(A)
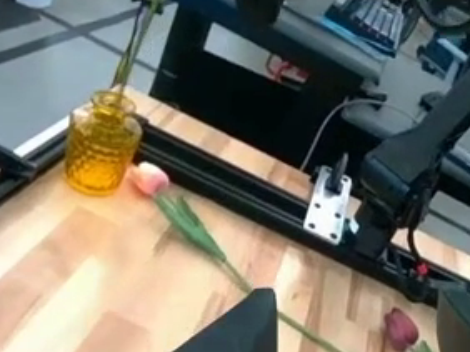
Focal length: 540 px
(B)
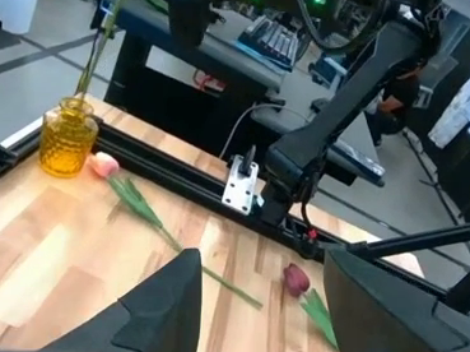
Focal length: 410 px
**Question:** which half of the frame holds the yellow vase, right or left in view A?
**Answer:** left

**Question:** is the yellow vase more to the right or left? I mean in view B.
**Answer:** left

